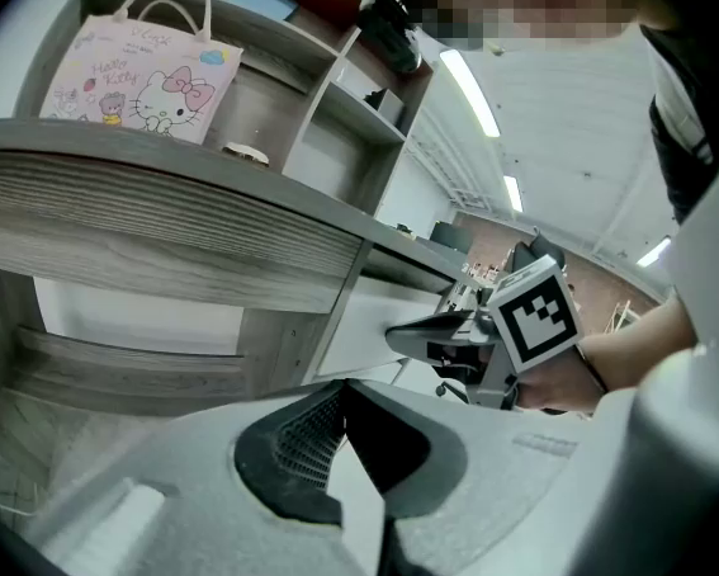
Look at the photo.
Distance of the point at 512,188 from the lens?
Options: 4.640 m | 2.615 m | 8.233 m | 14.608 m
2.615 m
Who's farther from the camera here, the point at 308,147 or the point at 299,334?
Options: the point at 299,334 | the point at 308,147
the point at 308,147
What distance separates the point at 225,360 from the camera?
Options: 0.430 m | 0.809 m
0.430 m
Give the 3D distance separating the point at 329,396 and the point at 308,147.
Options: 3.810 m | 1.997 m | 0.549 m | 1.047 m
0.549 m
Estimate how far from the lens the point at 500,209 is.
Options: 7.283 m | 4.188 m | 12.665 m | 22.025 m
4.188 m
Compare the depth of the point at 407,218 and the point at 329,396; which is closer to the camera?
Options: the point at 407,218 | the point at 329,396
the point at 329,396
